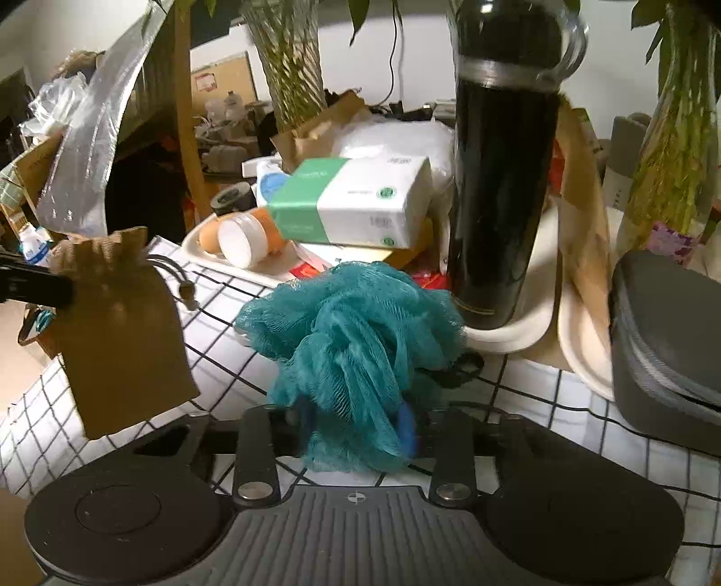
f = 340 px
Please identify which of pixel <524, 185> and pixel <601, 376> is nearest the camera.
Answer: pixel <524, 185>
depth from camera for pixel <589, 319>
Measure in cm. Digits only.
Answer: 23.6
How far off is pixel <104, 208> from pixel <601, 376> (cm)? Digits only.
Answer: 68.8
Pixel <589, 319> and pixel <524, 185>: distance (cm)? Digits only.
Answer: 14.0
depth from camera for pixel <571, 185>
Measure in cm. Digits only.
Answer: 21.7
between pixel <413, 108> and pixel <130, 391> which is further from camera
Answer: pixel <413, 108>
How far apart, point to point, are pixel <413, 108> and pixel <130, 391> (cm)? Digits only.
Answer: 91.3
